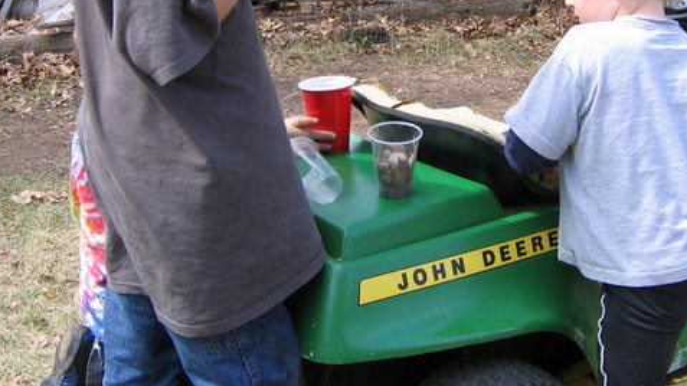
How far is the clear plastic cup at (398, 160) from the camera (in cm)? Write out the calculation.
Endpoints: (394, 121), (394, 199)
Actual size ≈ 17.2 cm
Size in pixels = 199 - 121 = 78 px
Focal length ≈ 970 px
Distance from the camera = focal length · actual size / size in pixels = 970 · 17.2 / 78 = 213.9 cm
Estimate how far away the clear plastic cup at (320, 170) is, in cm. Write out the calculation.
Endpoints: (305, 137), (328, 204)
Actual size ≈ 16.3 cm
Size in pixels = √((328 - 305)² + (204 - 137)²) = 71 px
Distance from the camera = focal length · actual size / size in pixels = 970 · 16.3 / 71 = 222.7 cm
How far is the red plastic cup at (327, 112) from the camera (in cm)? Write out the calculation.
Endpoints: (330, 75), (330, 153)
Actual size ≈ 18.9 cm
Size in pixels = 153 - 75 = 78 px
Distance from the camera = focal length · actual size / size in pixels = 970 · 18.9 / 78 = 235.0 cm
